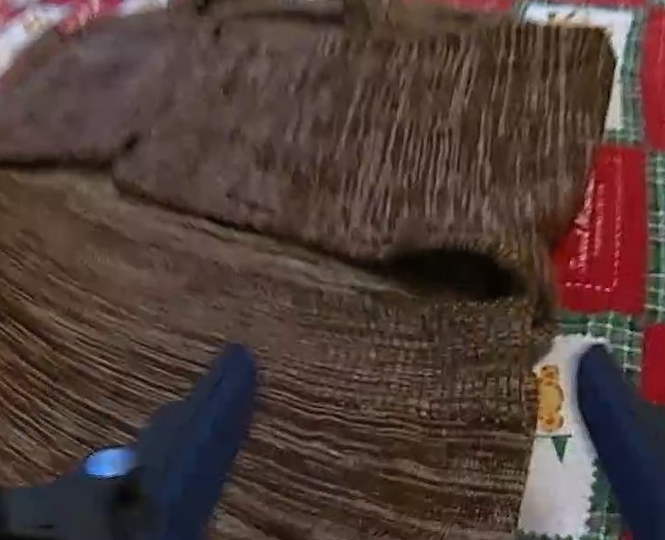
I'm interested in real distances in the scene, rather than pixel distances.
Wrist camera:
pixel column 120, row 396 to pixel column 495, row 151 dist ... 0.202 meters.
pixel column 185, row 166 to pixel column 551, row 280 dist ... 0.197 meters.
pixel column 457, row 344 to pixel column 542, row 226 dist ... 0.057 meters.
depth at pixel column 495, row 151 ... 0.242 meters.
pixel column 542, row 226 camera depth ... 0.202 meters.
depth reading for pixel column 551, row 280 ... 0.189 meters.
